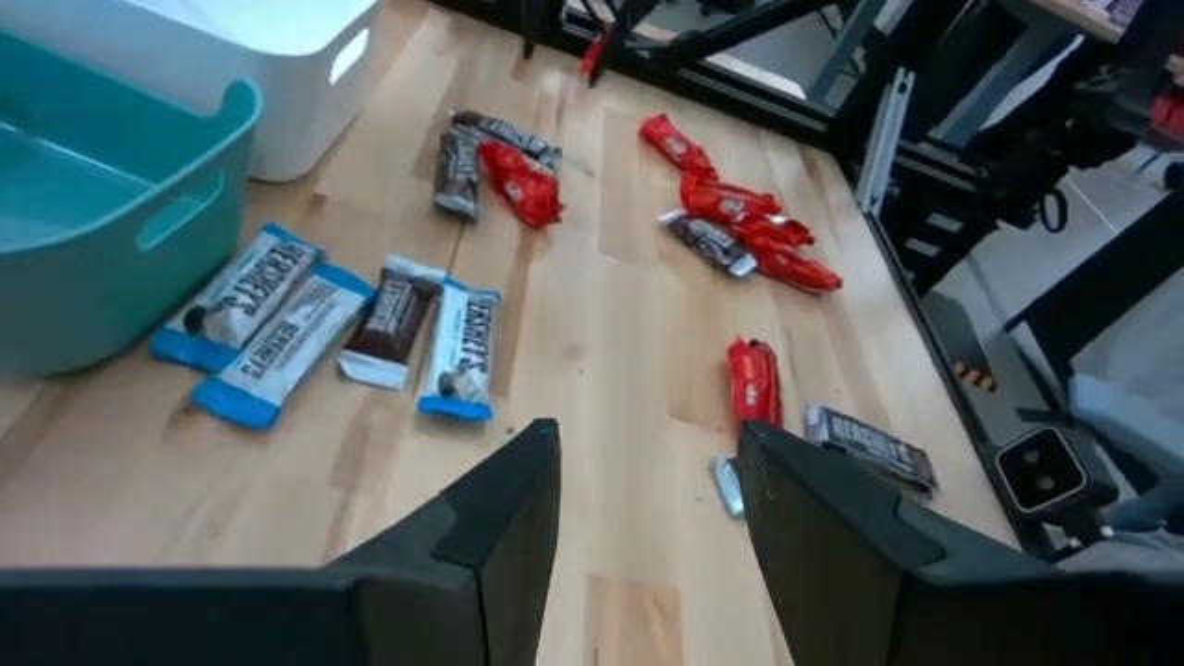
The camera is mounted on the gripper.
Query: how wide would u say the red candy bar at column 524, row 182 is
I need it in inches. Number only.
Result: 1.3
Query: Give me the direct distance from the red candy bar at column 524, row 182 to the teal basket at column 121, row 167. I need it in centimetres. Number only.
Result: 21.3
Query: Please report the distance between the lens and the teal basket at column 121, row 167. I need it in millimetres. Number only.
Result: 294
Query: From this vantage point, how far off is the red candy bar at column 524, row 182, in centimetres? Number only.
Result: 39.2
